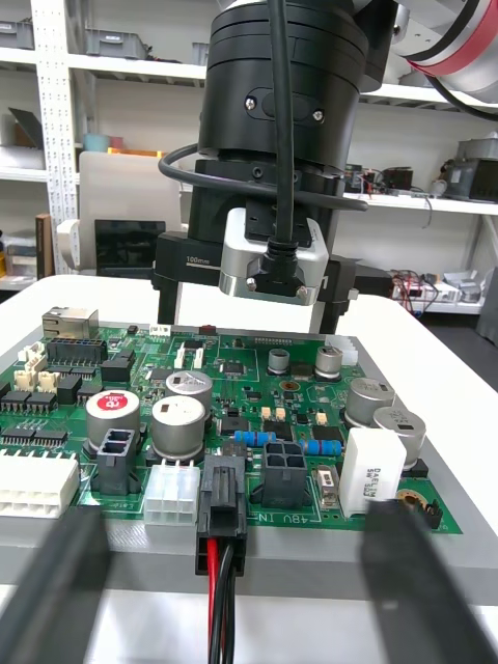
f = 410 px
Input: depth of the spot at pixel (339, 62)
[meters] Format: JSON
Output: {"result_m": 0.19}
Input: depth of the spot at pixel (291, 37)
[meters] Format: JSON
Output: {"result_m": 0.19}
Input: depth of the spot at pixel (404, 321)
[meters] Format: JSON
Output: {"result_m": 0.76}
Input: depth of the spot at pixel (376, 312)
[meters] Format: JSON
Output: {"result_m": 0.79}
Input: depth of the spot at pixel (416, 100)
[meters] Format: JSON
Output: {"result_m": 2.25}
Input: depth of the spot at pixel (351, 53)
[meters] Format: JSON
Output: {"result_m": 0.19}
